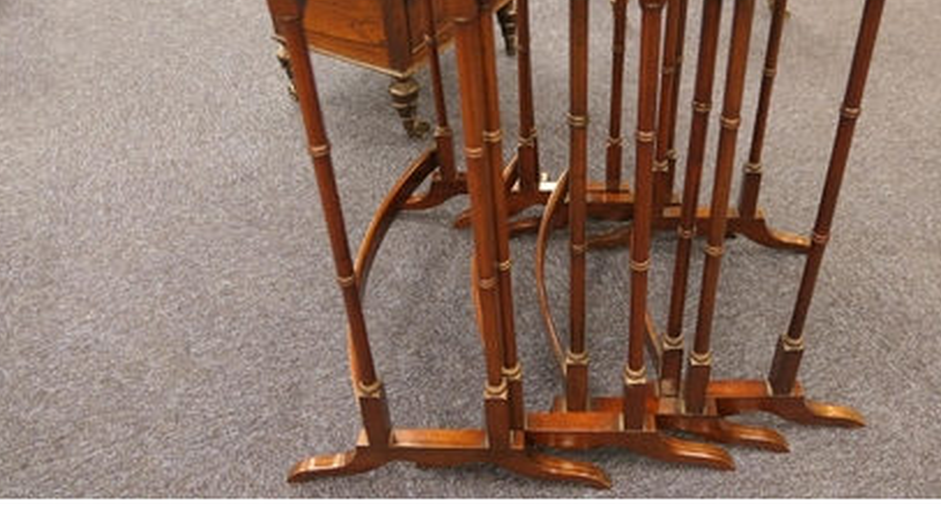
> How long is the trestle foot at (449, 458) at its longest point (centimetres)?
32.2 cm.
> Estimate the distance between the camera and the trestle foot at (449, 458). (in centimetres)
112.5 cm.
